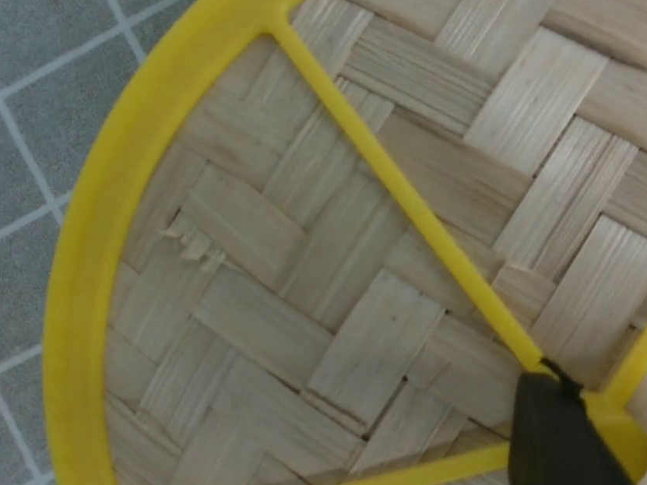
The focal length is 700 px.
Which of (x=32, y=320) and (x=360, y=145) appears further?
(x=32, y=320)

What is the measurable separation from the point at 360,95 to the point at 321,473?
0.251 feet

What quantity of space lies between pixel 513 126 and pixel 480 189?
0.014 m

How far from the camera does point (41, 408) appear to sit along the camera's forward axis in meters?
0.245

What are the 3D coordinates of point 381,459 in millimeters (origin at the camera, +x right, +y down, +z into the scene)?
(12, 43, 140)

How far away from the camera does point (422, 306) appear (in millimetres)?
138

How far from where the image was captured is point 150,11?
0.788 feet

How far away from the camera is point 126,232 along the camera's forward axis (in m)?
0.152

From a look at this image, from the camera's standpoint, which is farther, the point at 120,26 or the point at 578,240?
the point at 120,26

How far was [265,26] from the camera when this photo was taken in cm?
14.4

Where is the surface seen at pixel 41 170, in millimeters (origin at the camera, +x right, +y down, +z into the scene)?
(-97, -25, 246)

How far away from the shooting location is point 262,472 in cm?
14.4

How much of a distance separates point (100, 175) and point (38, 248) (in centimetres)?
11.0

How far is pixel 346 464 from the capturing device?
14.1 centimetres

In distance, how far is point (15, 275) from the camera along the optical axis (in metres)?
0.246

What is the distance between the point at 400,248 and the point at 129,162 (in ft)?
0.196

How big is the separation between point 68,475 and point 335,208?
0.081 metres

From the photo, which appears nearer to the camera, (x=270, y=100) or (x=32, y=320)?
(x=270, y=100)

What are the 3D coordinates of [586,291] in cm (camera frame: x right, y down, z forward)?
(5.0, 0.9, 13.4)

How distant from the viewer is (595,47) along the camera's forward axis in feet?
0.444

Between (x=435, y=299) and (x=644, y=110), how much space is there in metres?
0.053
